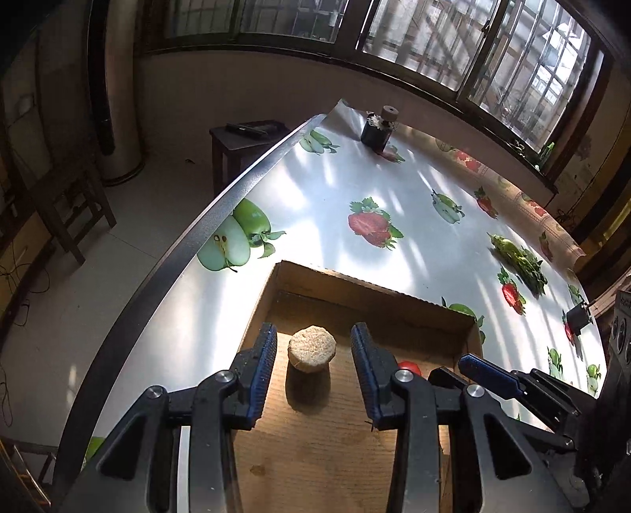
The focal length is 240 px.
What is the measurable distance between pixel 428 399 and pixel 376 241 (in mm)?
235

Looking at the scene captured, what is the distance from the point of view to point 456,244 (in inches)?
12.76

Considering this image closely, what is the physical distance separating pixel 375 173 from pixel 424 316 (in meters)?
0.271

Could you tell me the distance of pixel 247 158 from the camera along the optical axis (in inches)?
35.65

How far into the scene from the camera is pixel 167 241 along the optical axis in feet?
3.456

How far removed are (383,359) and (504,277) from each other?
367 mm

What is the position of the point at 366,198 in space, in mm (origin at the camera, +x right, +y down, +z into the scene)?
(73, -82, 334)

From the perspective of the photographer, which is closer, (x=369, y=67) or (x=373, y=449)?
(x=373, y=449)

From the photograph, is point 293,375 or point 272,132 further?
point 272,132

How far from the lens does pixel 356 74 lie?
2.791 ft

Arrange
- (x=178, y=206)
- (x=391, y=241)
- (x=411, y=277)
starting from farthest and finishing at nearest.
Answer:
(x=178, y=206)
(x=391, y=241)
(x=411, y=277)

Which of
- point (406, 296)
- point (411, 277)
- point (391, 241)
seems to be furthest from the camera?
point (391, 241)

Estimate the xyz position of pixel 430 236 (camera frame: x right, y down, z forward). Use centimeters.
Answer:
(16.3, -3.0, 31.8)

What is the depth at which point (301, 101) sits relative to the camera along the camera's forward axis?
1.007m

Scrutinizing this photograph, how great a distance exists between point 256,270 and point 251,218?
0.055 metres

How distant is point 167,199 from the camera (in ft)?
4.007

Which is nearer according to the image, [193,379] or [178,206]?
[193,379]

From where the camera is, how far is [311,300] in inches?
8.23

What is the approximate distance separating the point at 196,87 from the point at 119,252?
992 mm

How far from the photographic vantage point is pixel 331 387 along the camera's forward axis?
6.55 inches

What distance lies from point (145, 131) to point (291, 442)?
1935mm

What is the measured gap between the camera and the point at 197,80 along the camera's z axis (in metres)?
0.979

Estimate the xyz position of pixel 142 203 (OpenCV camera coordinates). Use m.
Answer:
(-1.020, -0.323, 1.157)
